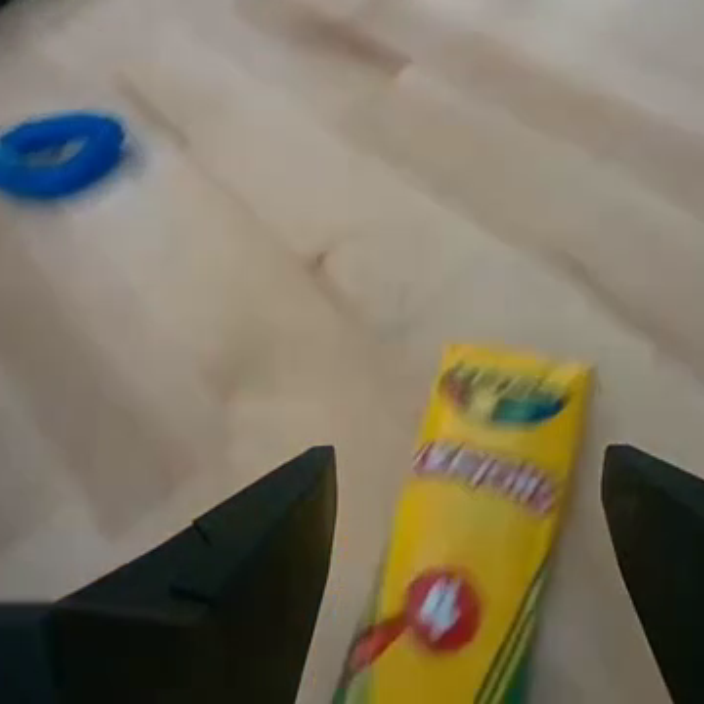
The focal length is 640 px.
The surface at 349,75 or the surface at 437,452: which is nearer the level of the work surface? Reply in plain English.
It's the surface at 349,75.

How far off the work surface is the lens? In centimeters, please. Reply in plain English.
The camera is at 15 centimetres.

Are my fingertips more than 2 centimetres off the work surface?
Yep.

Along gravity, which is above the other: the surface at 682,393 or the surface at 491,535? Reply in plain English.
It's the surface at 491,535.

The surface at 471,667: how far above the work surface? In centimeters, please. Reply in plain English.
Its height is 2 centimetres.

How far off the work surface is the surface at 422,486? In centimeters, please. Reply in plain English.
Its height is 2 centimetres.

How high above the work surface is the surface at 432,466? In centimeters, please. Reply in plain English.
It's 2 centimetres up.

